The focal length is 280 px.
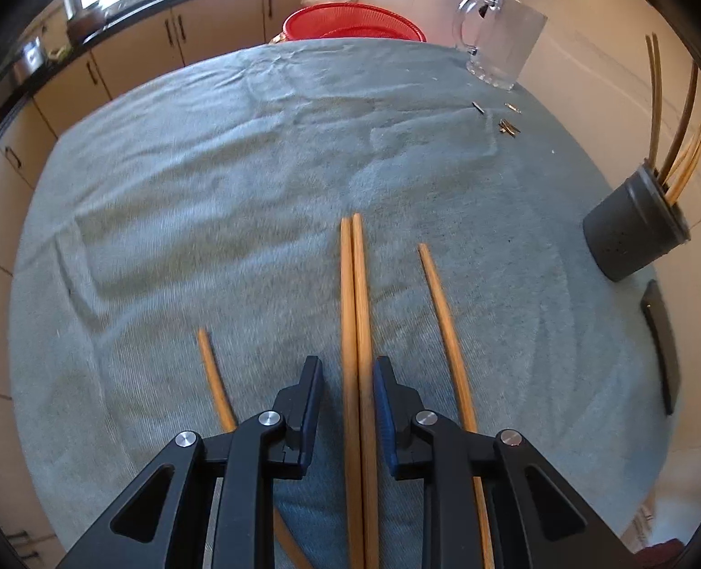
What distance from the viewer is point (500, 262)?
162 mm

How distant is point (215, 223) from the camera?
148 millimetres

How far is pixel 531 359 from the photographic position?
0.140 m

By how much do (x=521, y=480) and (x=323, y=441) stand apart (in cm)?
9.0

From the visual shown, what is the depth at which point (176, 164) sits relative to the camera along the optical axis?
0.162 metres

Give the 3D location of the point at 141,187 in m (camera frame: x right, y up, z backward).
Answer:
(-0.153, 0.073, -0.152)

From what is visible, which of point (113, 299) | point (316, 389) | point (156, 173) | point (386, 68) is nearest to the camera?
point (316, 389)

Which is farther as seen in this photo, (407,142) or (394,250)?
(407,142)

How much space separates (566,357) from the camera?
14.3 cm

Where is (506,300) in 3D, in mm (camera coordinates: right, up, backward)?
(96, -9, -152)

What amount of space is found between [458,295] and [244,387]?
0.404 ft

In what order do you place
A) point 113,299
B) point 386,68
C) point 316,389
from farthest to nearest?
point 386,68 → point 113,299 → point 316,389

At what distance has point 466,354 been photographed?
0.137m

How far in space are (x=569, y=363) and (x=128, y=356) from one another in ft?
0.903

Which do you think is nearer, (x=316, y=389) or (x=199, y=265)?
(x=316, y=389)

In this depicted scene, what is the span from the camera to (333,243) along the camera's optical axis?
15.1cm

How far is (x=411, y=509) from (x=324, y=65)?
381mm

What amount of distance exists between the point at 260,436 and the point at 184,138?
223 mm

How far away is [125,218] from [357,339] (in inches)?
6.90

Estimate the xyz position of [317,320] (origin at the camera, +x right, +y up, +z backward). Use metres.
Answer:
(-0.016, -0.018, -0.134)

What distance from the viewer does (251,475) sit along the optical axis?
0.176 ft

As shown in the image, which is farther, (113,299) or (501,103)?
(501,103)

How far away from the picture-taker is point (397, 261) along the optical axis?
15.2 centimetres
